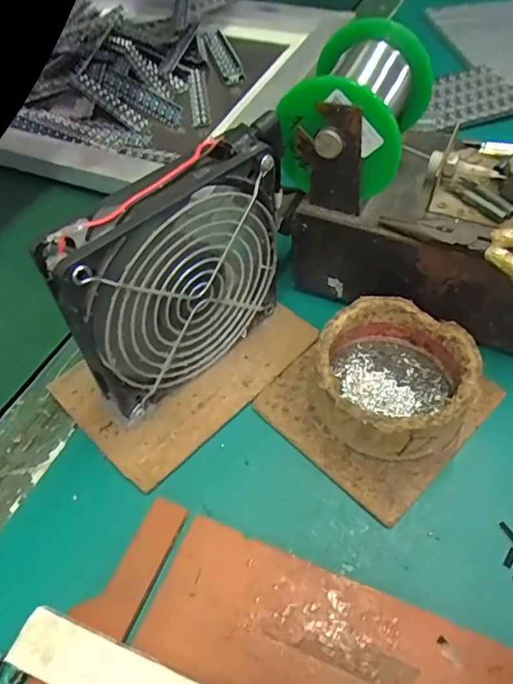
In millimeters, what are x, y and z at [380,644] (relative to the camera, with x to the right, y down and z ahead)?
(53, 128, 219)

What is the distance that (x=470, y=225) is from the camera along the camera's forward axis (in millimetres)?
282

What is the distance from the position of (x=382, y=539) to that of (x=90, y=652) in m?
0.14

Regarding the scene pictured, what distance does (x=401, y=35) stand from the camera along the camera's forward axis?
284mm

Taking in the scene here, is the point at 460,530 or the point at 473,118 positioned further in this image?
the point at 473,118

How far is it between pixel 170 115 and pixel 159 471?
359 millimetres

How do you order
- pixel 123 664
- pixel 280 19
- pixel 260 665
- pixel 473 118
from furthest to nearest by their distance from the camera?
pixel 280 19, pixel 473 118, pixel 260 665, pixel 123 664

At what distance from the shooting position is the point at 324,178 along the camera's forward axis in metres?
0.28

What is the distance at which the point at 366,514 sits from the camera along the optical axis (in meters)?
0.26

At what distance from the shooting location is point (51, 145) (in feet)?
1.47

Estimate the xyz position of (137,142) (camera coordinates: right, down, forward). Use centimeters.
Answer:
(-10.7, -18.0, 46.6)

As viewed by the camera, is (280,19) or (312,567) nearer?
(312,567)

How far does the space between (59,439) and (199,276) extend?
12.6 centimetres

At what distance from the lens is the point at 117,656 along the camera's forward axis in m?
0.19

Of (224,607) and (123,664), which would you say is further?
(224,607)

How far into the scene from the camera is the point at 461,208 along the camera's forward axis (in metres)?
0.29

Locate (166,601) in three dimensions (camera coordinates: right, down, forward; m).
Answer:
(-0.040, 0.117, 0.232)

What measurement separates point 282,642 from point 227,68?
20.54 inches

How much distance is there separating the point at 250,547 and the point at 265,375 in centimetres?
10.2

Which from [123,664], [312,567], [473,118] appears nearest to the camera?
[123,664]

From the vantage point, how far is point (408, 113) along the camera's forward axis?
30.9 centimetres

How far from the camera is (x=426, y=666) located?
0.704 ft

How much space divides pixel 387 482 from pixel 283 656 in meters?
0.10
